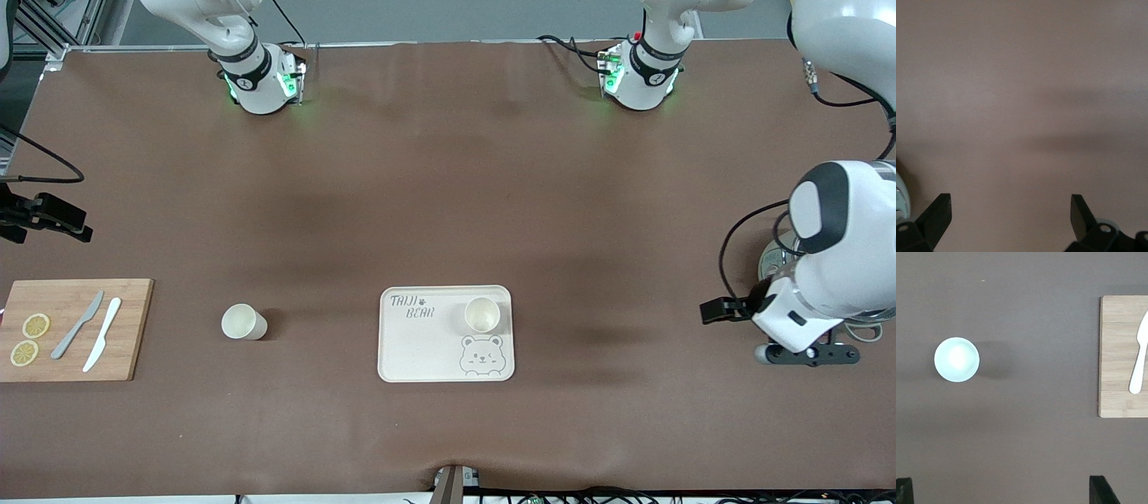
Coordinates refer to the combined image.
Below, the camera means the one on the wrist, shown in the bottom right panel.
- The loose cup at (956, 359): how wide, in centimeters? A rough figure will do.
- About 8 cm
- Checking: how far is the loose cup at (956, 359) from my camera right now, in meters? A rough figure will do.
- About 0.51 m
